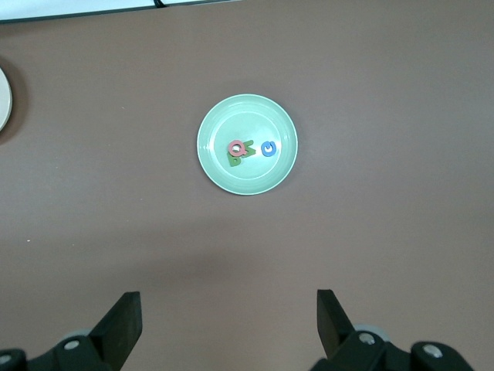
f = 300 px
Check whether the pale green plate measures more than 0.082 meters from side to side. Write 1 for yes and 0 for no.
1
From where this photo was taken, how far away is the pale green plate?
0.603 meters
